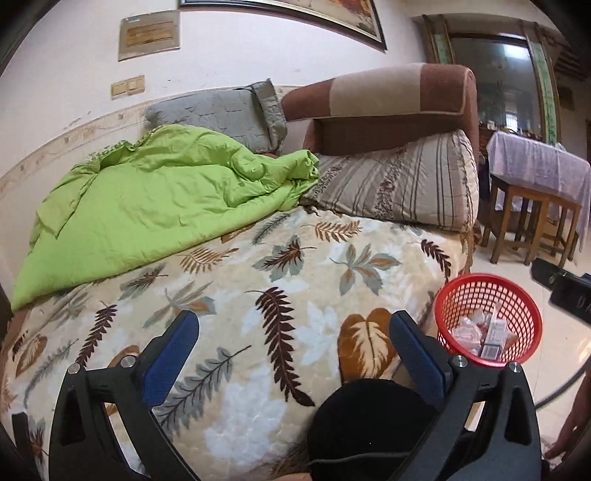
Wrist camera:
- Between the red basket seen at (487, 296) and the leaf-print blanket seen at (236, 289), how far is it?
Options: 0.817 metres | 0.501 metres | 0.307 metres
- 0.501 metres
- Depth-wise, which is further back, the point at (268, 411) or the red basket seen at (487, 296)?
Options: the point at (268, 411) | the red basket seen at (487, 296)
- the red basket seen at (487, 296)
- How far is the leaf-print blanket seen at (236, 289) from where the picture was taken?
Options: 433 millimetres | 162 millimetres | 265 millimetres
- 433 millimetres
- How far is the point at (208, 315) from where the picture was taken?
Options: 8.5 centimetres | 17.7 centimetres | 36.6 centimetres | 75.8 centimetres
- 36.6 centimetres
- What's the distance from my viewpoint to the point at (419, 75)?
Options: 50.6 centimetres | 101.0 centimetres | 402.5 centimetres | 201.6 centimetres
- 50.6 centimetres
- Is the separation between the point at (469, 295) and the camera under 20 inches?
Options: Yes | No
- Yes
